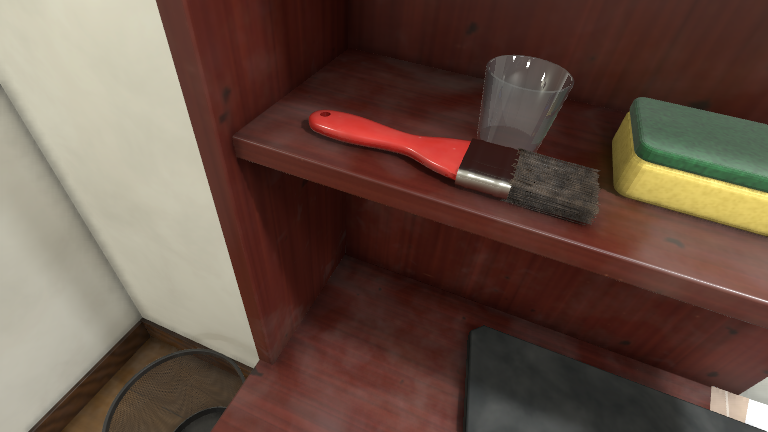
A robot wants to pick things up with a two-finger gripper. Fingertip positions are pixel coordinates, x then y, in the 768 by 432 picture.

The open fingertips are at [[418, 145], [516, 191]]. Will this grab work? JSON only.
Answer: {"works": false, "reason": "too_narrow"}

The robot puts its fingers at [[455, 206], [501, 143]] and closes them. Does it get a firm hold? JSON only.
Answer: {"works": true}

